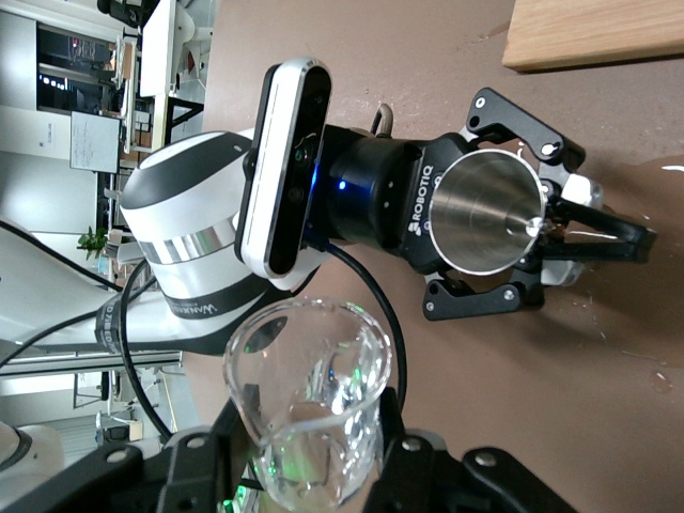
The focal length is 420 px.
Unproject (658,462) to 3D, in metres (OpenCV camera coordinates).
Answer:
(0.168, 0.109, 0.219)

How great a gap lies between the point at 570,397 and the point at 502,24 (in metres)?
0.277

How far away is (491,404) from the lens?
313 millimetres

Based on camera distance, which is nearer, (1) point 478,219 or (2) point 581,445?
(1) point 478,219

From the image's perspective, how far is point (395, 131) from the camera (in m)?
0.428

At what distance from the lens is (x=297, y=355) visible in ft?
0.485

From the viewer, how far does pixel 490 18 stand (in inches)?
12.94

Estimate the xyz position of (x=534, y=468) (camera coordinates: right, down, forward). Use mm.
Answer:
(130, 144, 280)

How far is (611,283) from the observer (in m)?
0.243

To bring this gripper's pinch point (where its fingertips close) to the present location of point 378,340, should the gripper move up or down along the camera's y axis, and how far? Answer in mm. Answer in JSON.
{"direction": "up", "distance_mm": 30}

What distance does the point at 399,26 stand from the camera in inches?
16.94

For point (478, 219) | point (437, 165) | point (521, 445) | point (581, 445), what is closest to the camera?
point (478, 219)

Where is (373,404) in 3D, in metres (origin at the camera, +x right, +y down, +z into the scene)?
(0.010, 0.048, 0.136)

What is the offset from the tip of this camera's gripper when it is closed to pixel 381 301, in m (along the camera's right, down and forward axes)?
(0.033, -0.033, 0.094)

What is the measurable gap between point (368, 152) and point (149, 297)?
18.0 centimetres

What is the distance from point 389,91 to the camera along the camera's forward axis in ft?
1.443

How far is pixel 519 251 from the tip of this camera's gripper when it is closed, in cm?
10.3

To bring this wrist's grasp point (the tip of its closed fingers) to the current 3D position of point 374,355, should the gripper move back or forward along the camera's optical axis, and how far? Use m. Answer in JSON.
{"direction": "back", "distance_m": 0.019}

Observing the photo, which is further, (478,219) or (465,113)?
(465,113)

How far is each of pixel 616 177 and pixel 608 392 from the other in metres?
0.128

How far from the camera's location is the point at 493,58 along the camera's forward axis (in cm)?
32.5

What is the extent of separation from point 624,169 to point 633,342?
100 millimetres

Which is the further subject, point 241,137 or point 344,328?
point 241,137

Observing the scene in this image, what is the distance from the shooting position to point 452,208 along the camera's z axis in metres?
0.185

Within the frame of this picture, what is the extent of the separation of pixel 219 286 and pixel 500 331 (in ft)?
0.671

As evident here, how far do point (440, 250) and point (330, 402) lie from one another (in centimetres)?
8.5

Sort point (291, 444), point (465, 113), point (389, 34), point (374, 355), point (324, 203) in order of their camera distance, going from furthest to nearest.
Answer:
point (389, 34) → point (465, 113) → point (324, 203) → point (374, 355) → point (291, 444)
